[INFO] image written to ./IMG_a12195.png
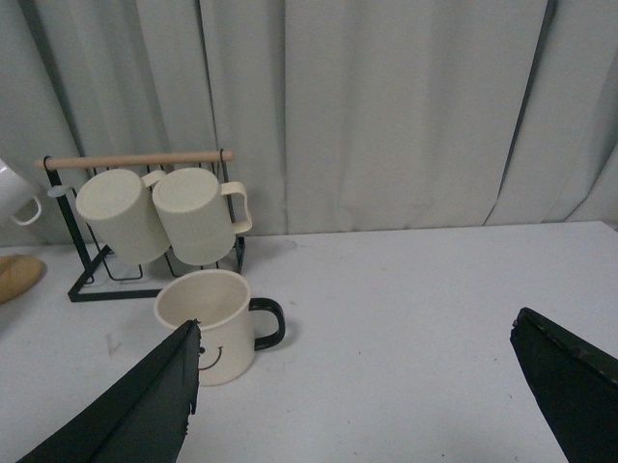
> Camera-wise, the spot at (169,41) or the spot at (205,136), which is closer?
the spot at (169,41)
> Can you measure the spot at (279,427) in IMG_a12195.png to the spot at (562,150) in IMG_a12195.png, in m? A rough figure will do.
around 0.55 meters
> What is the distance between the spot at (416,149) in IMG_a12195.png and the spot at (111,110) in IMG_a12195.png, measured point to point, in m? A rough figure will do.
around 0.42 meters
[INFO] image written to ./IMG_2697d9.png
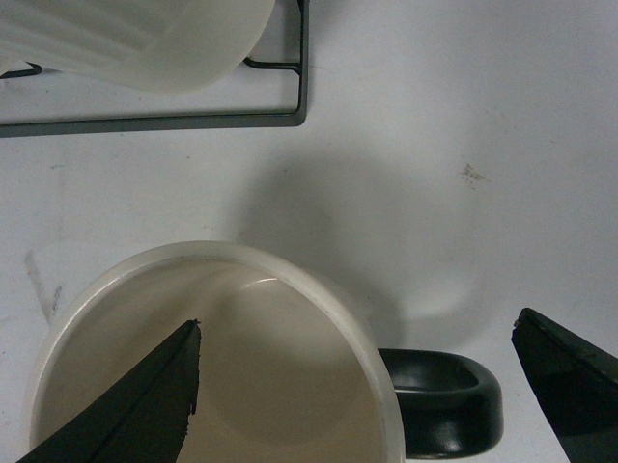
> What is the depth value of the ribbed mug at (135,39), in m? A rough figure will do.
around 0.08 meters
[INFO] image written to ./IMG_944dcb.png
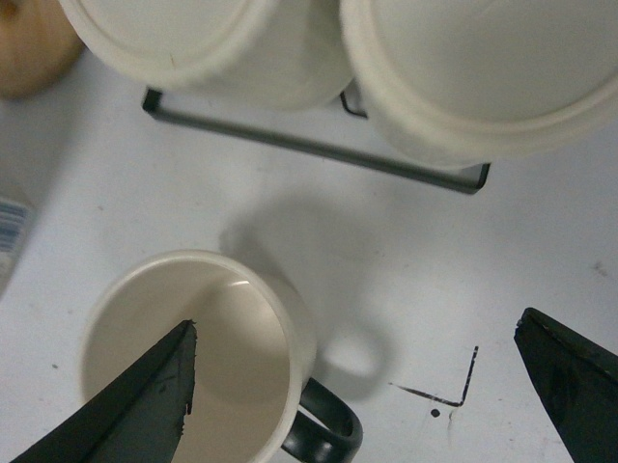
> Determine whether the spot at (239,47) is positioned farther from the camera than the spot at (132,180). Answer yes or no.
no
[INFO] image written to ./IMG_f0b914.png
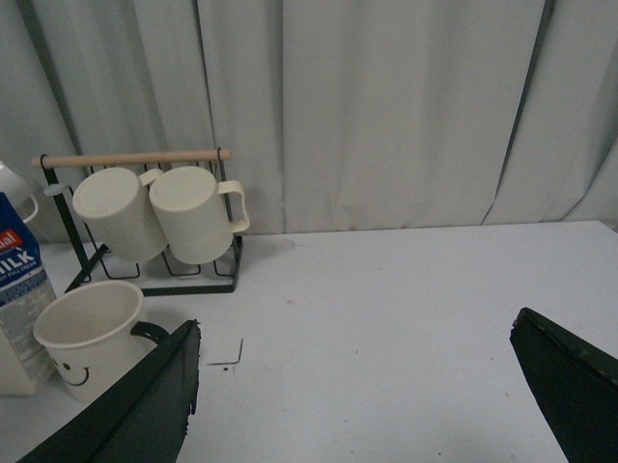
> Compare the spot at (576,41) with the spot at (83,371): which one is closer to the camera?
the spot at (83,371)
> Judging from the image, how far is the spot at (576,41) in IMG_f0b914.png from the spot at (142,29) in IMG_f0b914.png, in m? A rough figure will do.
around 0.52 meters
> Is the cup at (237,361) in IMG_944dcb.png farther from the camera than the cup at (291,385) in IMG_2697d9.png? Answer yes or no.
yes
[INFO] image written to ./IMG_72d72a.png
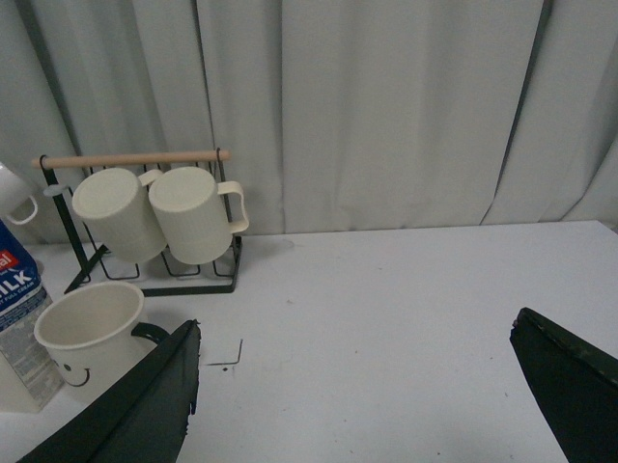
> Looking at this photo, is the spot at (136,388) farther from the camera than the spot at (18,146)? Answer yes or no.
no
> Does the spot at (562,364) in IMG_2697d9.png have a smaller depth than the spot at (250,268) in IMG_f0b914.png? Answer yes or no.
yes
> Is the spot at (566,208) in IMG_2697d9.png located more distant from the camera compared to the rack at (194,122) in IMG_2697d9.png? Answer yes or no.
no
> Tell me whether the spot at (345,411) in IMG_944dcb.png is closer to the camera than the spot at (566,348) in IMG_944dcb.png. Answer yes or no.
no
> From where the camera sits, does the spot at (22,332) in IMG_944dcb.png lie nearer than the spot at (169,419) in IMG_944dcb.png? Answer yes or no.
no
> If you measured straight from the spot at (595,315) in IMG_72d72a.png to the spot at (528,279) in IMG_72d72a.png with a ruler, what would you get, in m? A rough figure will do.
around 0.09 meters
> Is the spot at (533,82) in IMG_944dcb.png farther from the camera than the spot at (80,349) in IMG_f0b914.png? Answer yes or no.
no
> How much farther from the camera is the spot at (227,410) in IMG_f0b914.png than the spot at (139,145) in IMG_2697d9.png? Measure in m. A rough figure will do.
0.17 meters
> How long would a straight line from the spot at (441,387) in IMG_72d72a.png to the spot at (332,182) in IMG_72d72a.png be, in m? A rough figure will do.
around 0.33 meters
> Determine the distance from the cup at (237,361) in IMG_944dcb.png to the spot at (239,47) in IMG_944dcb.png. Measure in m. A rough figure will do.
around 0.18 meters
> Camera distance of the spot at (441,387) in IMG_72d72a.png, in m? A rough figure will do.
around 0.39 meters
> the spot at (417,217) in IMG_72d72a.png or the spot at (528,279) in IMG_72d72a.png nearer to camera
the spot at (528,279) in IMG_72d72a.png
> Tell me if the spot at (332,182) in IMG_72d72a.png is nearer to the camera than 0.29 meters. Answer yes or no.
no
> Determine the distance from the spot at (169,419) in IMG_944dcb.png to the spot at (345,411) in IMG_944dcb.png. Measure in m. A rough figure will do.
around 0.11 meters
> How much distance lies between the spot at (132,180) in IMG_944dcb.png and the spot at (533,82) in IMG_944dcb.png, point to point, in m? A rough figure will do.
around 0.25 meters
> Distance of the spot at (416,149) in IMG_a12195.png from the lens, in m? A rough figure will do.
around 0.56 meters
